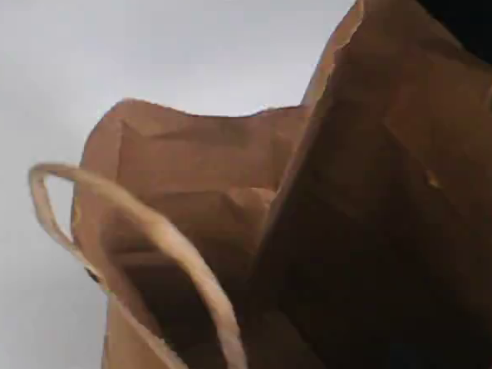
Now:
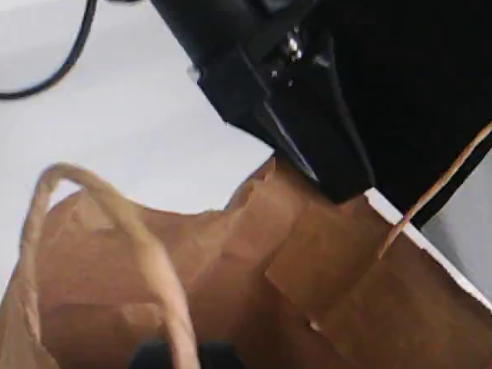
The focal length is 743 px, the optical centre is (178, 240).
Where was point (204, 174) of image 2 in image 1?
[274, 52]
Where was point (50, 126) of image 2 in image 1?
[105, 5]
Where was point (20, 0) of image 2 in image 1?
out of view
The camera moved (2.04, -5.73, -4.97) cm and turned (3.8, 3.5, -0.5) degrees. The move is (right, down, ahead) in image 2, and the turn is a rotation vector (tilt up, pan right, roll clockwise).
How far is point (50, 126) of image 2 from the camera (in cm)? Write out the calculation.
In image 1: (105, 5)
Lens distortion: small
With the camera's turn undone = (105, 5) rotated by (-3.8, -3.5, 0.5) degrees = (62, 56)
Parallax in y = 56 - 126 = -70 px
Pixels from centre = 56 - 240 = -184 px
Depth = (focal length * move down - pixels from centre * move ahead) / parallax = (743 * (-5.73) - (-184) * (-4.97)) / (-70) = (-4257.39 - 914.48) / (-70) = -5171.87 / (-70) = 73.9 cm
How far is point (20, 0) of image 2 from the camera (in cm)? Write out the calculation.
In image 1: out of view, so can't triangulate
Estimated depth ~ 87.3 cm
